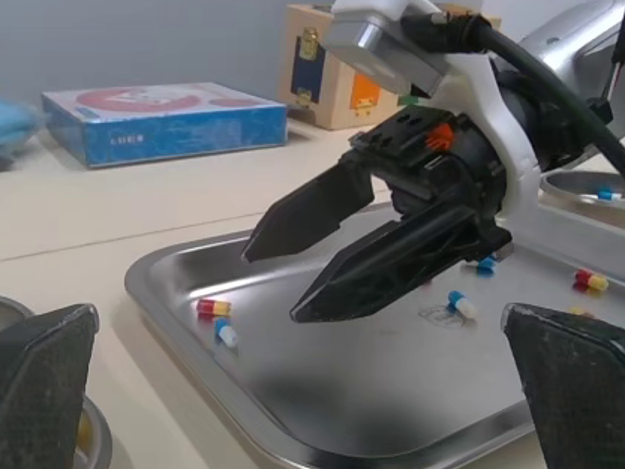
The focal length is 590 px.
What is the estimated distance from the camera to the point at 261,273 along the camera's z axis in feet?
1.211

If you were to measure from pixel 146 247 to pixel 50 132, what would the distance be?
0.383 metres

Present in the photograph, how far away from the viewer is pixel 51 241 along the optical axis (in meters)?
0.403

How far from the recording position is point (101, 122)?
57.5 centimetres

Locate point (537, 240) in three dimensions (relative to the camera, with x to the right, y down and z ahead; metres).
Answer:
(0.157, 0.005, 0.435)

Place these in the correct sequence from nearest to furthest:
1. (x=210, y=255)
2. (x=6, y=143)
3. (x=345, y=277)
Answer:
(x=345, y=277) < (x=210, y=255) < (x=6, y=143)

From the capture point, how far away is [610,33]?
254mm

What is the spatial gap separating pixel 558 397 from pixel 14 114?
637 mm

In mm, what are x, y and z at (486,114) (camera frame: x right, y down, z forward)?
(63, -43, 226)

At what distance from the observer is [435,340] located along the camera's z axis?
0.307 meters

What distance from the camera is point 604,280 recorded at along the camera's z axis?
37.4 cm

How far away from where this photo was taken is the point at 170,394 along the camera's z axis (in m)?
0.245

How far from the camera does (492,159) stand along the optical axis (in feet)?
0.761

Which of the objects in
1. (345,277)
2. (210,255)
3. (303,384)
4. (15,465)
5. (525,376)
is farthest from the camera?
(210,255)

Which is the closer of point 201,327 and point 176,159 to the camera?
point 201,327

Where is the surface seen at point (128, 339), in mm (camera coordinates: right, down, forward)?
(-92, 52, 286)

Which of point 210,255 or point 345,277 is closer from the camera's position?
point 345,277

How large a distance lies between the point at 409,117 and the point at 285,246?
8.4 centimetres

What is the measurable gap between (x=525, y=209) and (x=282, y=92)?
647mm

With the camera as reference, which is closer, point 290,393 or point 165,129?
point 290,393

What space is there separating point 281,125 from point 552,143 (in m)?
0.456

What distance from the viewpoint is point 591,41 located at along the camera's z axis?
0.255m

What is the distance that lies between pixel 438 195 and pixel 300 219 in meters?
0.076
